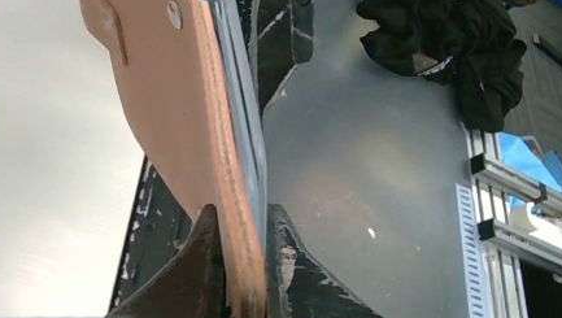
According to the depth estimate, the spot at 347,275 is 66.0 cm from the camera.
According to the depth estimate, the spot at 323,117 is 74.9 cm from the camera.
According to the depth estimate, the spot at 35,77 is 53.3 cm from the camera.
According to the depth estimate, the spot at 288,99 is 72.5 cm from the camera.
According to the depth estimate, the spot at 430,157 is 84.8 cm from the camera.
